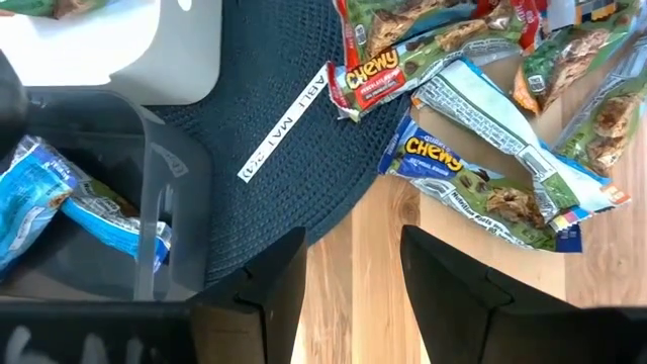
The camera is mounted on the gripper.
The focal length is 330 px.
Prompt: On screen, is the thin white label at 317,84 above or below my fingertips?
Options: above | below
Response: above

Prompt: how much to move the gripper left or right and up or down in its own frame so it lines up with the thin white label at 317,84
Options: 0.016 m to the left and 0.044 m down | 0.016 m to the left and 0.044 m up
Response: 0.016 m to the left and 0.044 m up

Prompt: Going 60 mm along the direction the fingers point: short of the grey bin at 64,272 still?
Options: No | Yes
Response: Yes

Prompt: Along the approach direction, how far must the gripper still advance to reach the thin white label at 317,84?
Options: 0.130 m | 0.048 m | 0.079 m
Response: 0.130 m

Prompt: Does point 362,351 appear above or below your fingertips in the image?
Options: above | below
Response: below

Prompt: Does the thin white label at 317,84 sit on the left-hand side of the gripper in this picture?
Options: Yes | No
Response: Yes

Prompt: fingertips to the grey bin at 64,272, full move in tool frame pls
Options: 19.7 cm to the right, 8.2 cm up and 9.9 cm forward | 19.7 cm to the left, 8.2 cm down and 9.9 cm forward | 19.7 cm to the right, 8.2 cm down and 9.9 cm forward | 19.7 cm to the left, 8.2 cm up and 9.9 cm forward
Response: 19.7 cm to the left, 8.2 cm down and 9.9 cm forward

